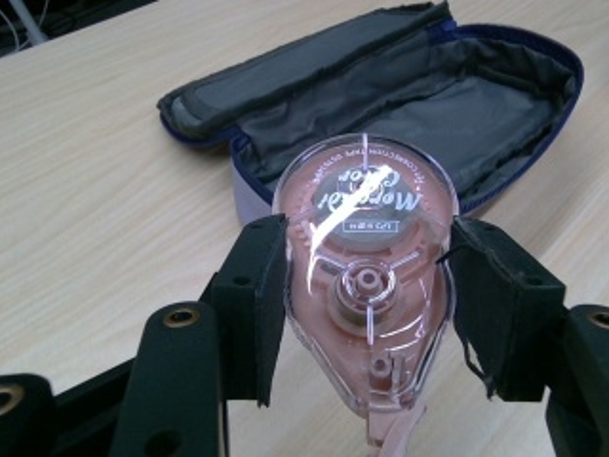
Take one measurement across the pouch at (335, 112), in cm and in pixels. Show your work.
Actual span: about 25.1 cm
Endpoints: (163, 120), (575, 102)
Span in pixels = sqrt((575 - 163)^2 + (120 - 102)^2) = 412 px
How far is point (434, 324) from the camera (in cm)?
9.3
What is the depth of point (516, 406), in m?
0.17
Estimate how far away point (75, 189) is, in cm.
26.6
